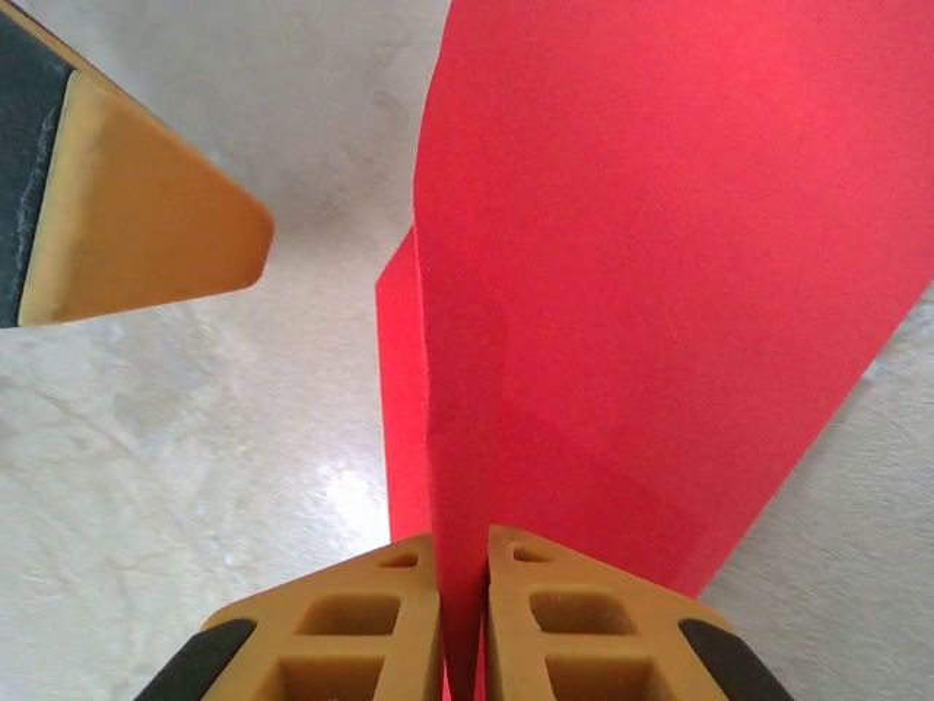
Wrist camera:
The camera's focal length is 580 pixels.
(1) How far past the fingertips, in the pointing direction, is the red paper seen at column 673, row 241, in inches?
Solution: ~1.7 in
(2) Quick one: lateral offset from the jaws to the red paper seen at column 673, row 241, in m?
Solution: Right by 0.040 m
